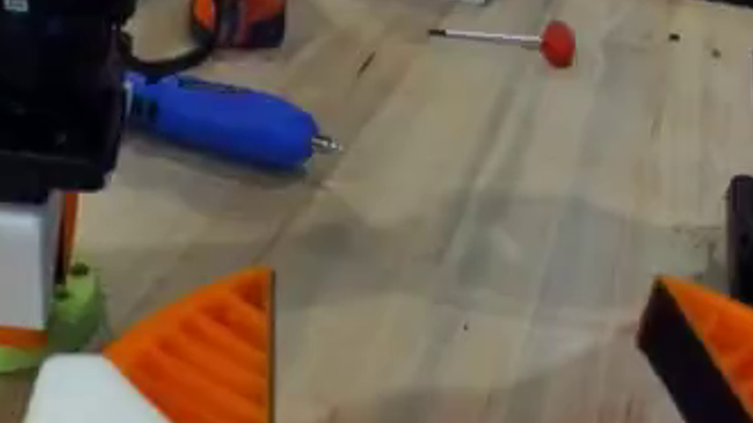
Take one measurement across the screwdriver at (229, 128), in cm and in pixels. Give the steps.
Actual size ~ 4.6 cm
Opposite edges: (223, 157), (240, 87)
Size in the image = sqrt((240 - 223)**2 + (157 - 87)**2) = 72 px
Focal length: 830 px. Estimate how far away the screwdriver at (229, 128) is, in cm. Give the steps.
Depth = focal length * actual size / size in the image = 830 * 4.6 / 72 = 53.0 cm
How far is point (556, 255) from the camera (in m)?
0.486
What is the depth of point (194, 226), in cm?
48.9
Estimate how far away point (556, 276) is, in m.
0.470
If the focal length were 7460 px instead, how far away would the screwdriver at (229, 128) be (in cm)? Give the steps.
Depth = focal length * actual size / size in the image = 7460 * 4.6 / 72 = 476.6 cm
